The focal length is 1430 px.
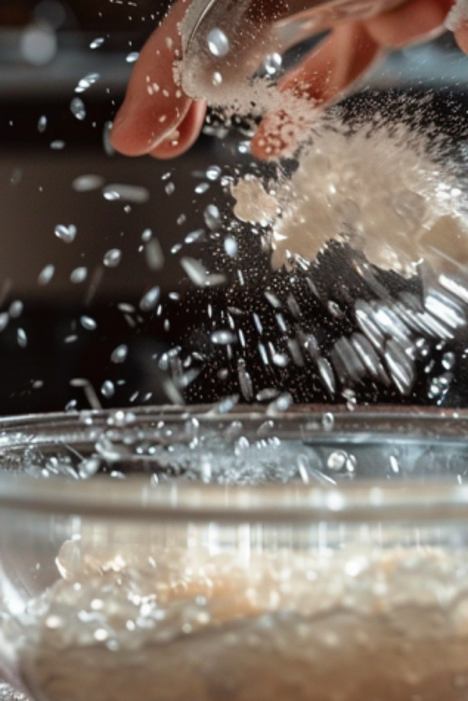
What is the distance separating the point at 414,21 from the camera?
0.93 m

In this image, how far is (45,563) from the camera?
48cm

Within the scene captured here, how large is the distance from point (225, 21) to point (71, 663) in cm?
41

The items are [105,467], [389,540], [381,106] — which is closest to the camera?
[389,540]

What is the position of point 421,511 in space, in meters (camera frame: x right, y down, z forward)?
(0.05, 0.05, 0.41)

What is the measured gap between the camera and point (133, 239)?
182cm

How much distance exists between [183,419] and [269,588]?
0.22 metres

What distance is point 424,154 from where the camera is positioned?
749mm

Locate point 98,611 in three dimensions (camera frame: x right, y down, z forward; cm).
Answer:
(-4, 8, 46)

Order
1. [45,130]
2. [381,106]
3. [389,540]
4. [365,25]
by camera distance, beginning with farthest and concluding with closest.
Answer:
[45,130], [365,25], [381,106], [389,540]

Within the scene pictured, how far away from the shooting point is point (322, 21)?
0.87 metres

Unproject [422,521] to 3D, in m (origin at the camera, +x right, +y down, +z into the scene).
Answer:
(0.06, 0.05, 0.42)

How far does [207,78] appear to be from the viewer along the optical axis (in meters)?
0.76

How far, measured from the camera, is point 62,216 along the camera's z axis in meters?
1.81

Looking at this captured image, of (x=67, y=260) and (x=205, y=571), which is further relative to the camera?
(x=67, y=260)

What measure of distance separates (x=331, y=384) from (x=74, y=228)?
1051 millimetres

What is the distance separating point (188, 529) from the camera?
43cm

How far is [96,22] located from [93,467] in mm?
1876

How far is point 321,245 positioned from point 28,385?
117 cm

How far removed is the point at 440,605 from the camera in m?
0.44

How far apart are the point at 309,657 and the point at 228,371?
13.1 inches

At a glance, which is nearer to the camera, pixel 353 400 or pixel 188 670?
pixel 188 670

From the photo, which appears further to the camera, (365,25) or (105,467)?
(365,25)
